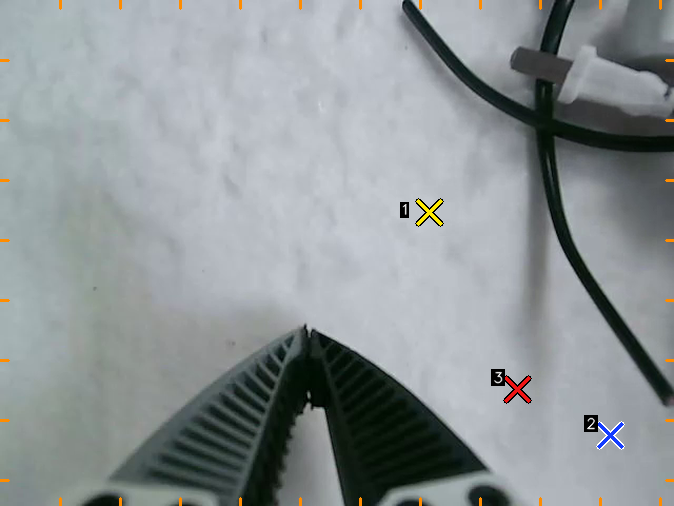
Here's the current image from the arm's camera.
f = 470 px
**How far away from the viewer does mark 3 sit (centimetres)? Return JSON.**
{"value_cm": 13.2}

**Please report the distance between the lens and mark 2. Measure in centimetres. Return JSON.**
{"value_cm": 12.7}

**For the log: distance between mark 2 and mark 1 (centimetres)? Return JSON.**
{"value_cm": 7.7}

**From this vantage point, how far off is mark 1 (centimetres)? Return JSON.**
{"value_cm": 14.4}

